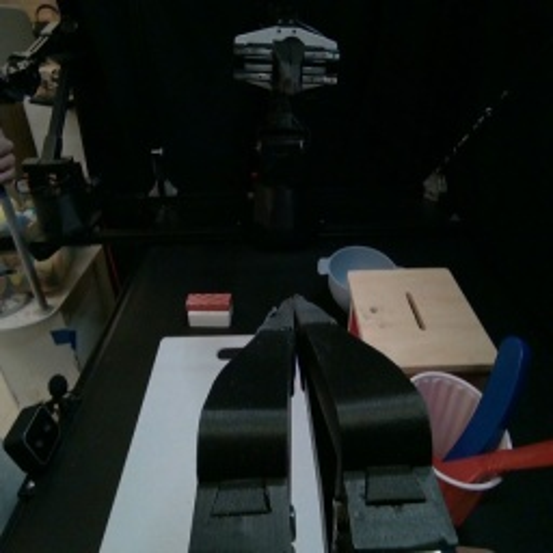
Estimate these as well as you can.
In this photo, does the spot at pixel [361, 223] lie less than 2000 mm from the point the shot was taken from?
Answer:
Yep.
Please determine how far apart the spot at pixel [443, 262] and the spot at pixel [288, 253] are.
Answer:
About 325 mm.
Check which of the spot at pixel [428, 351] and the spot at pixel [245, 437] is farther from the camera.
Answer:
The spot at pixel [428, 351].
I want to know how far the spot at pixel [126, 370] is from the spot at pixel [361, 223].
Answer:
About 551 mm.
Which is farther away in this picture, the spot at pixel [443, 262] or the spot at pixel [126, 370]?
Answer:
The spot at pixel [443, 262].
Is the spot at pixel [441, 385] less than 600 mm from the camera?
Answer:
Yep.
